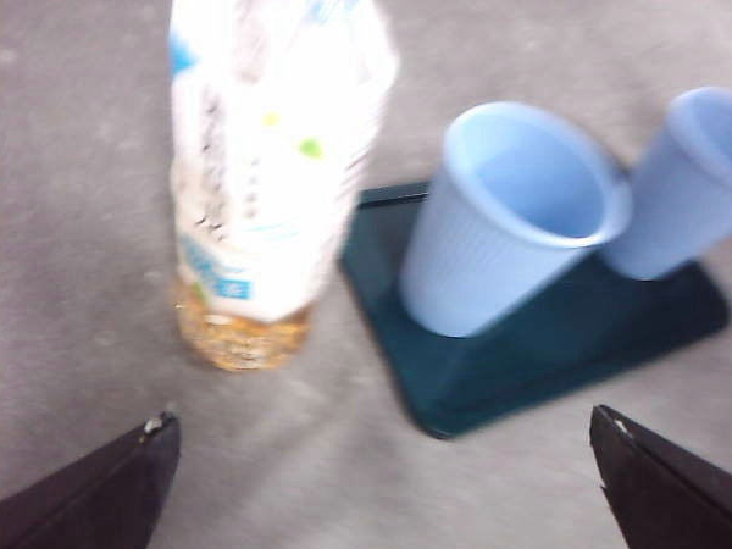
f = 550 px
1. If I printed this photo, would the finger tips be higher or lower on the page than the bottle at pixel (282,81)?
The finger tips are lower in the photo.
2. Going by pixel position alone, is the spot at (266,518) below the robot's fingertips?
Yes.
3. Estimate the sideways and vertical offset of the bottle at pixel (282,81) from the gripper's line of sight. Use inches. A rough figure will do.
Getting the TCP in line with the bottle takes 1 inch to the left and 3 inches up.
